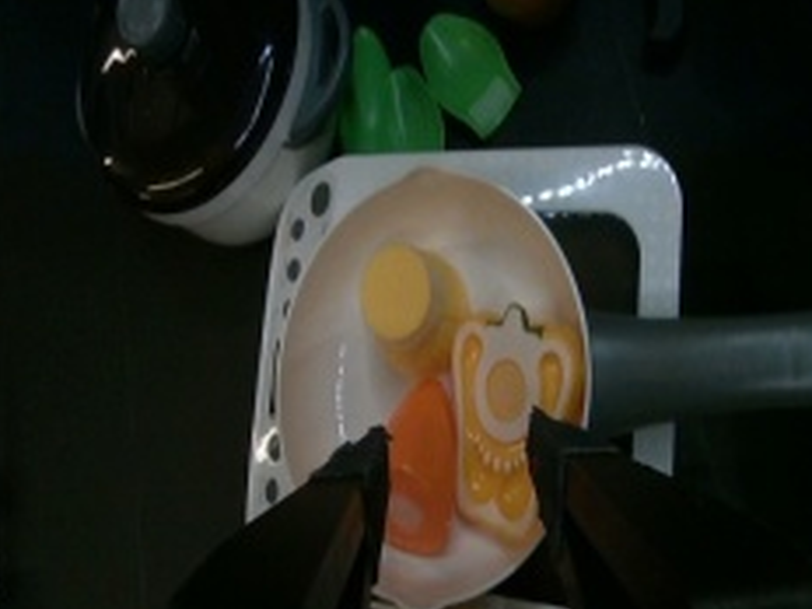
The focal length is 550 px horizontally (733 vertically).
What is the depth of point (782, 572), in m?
0.074
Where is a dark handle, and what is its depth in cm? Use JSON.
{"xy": [761, 365], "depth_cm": 17.4}
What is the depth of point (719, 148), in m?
0.230
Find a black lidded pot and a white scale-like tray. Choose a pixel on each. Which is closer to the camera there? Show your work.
Black lidded pot: at (201, 85), depth: about 23.0 cm
White scale-like tray: at (635, 225), depth: about 20.5 cm
Depths: 20.5 < 23.0
Closer: white scale-like tray
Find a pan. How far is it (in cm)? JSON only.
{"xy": [432, 351], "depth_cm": 19.8}
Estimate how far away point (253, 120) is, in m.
0.229
